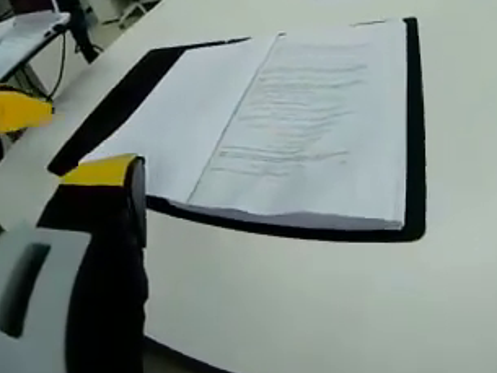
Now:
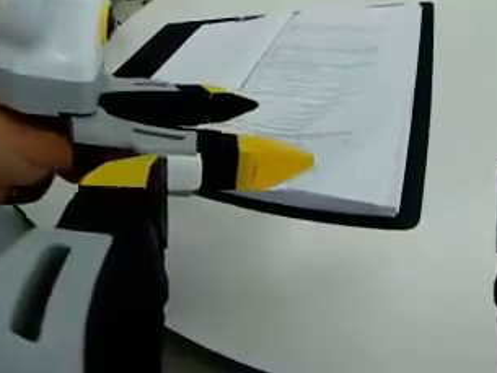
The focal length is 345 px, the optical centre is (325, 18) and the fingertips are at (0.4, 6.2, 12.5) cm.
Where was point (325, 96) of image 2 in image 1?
[318, 117]
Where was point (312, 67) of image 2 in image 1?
[302, 89]
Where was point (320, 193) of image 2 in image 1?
[323, 212]
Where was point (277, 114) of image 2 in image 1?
[274, 138]
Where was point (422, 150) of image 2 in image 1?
[421, 165]
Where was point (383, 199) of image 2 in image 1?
[387, 214]
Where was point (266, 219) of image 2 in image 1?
[271, 241]
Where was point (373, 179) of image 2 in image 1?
[376, 196]
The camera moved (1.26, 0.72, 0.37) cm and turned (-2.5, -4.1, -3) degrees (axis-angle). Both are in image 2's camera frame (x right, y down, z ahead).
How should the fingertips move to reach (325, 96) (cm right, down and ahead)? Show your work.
Match in image 1: (318, 117)
Lens distortion: small
Without the rotation = (318, 117) rotated by (2.5, 4.1, 3) degrees = (338, 101)
Shift in x = 338 - 325 = 13 px
Pixels from centre = 338 - 325 = 13 px
Depth = (focal length · move right - pixels from centre · move ahead) / shift = (345 · 1.26 - 13 · 0.37) / 13 = (434.7 - 4.81) / 13 = 429.89 / 13 = 33.1 cm
Right of the camera ≈ -0.1 cm
Down from the camera ≈ 7.6 cm
From the fingertips = (right, down, depth) - fingertips = (-0.1, 7.6, 33.1) - (0.4, 6.2, 12.5) = (-0.5, 1.4, 20.6) cm
Between the fingers? no
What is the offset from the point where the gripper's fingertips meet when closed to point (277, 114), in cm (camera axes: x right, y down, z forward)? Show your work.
Match in image 1: (274, 138)
Lens distortion: too large to triangulate
Depth ≈ 31.6 cm
Right of the camera ≈ -4.5 cm
Down from the camera ≈ 9.1 cm
From the fingertips = (right, down, depth) - fingertips = (-4.5, 9.1, 31.6) - (0.4, 6.2, 12.5) = (-4.9, 2.9, 19.1) cm
Between the fingers? no
